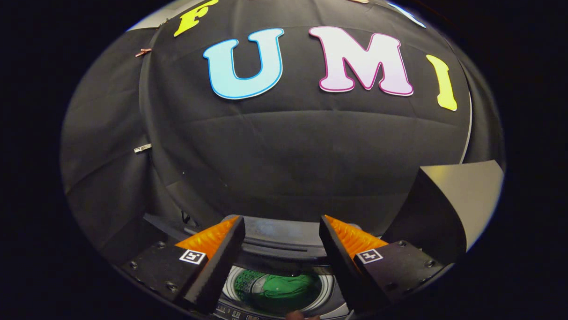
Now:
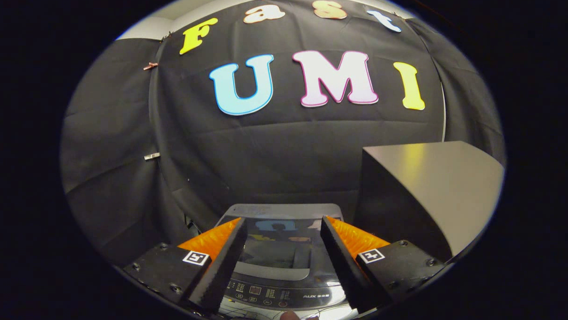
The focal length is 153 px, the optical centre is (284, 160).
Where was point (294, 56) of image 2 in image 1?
[311, 30]
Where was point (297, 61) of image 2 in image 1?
[315, 36]
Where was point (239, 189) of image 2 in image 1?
[238, 188]
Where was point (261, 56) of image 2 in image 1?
[269, 30]
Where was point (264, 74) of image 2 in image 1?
[272, 50]
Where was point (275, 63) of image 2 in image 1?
[285, 37]
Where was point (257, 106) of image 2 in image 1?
[261, 88]
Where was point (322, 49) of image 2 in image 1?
[346, 27]
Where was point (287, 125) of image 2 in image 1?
[300, 114]
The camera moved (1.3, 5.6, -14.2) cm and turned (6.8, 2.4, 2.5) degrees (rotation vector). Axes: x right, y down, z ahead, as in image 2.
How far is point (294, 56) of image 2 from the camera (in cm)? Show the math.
Same point in image 1: (311, 30)
Lens distortion: too large to triangulate
Estimated depth ≈ 52.8 cm
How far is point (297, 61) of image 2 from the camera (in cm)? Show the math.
Same point in image 1: (315, 36)
Lens distortion: too large to triangulate
Estimated depth ≈ 53.6 cm
